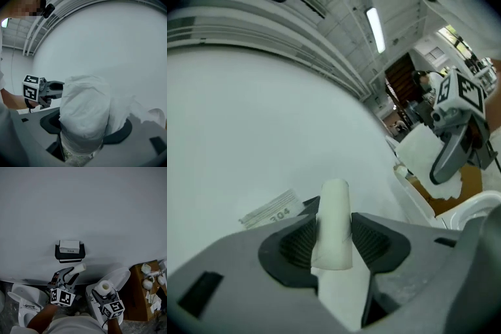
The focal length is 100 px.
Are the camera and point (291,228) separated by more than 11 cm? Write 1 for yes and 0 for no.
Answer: 0
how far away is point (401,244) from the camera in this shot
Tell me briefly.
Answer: Somewhere near 4.8 cm.
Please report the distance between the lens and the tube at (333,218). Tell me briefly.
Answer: Around 11.0 cm.
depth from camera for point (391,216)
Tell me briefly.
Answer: It's 58.2 cm away.
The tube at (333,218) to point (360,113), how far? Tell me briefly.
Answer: roughly 176.3 cm
